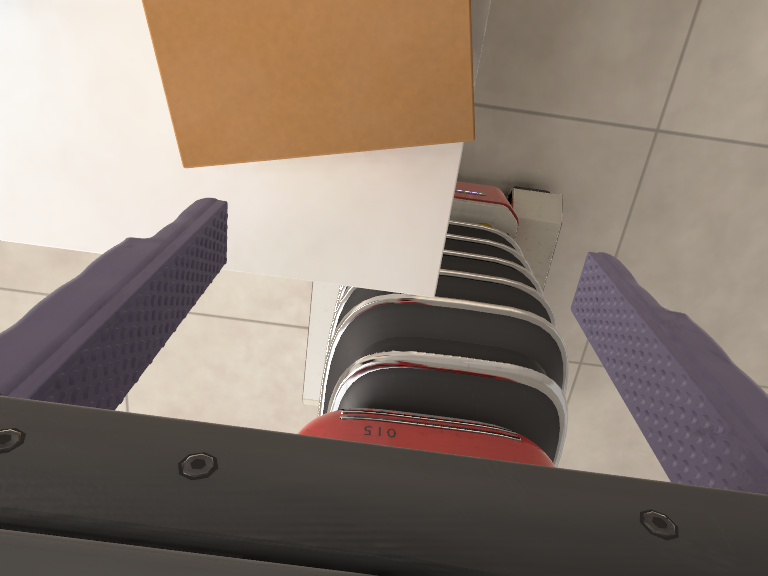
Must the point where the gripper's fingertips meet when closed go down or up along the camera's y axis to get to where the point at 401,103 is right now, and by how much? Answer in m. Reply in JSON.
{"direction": "up", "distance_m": 0.120}

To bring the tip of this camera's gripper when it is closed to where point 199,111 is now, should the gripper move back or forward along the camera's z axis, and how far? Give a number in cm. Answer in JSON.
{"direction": "forward", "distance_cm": 20.4}

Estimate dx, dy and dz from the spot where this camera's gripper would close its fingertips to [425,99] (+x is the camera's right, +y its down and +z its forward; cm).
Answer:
(2.2, -12.2, 19.6)

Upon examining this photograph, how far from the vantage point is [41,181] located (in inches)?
22.06

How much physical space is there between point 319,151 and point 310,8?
9.5 centimetres

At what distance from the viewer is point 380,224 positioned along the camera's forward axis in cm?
57.0

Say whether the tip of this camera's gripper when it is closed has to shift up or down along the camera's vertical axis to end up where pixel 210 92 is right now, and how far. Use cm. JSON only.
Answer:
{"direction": "up", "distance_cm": 12.8}

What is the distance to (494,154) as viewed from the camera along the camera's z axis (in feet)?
4.17

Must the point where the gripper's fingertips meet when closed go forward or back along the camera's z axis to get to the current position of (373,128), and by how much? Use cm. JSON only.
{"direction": "forward", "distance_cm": 20.6}

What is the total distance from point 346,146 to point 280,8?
10.0 centimetres

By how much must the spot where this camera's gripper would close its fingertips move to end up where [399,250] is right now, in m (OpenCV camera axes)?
(0.008, -0.027, 0.373)

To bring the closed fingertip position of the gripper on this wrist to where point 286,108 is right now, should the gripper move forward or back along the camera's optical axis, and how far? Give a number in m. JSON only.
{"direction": "forward", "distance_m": 0.201}

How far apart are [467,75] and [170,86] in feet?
0.69

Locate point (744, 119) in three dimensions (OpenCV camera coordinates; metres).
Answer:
(0.776, -0.363, 1.226)

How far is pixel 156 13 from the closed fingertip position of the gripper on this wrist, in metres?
0.30

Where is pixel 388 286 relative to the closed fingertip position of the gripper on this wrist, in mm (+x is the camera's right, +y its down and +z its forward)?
(-3, 10, 391)

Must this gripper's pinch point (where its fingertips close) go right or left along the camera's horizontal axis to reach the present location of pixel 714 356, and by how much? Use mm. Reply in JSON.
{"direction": "right", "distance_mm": 74}

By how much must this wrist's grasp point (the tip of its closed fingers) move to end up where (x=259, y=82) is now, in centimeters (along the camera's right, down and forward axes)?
(-9.5, -13.4, 19.4)

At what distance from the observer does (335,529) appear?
6.5 centimetres

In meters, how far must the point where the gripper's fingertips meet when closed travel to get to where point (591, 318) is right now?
0.07
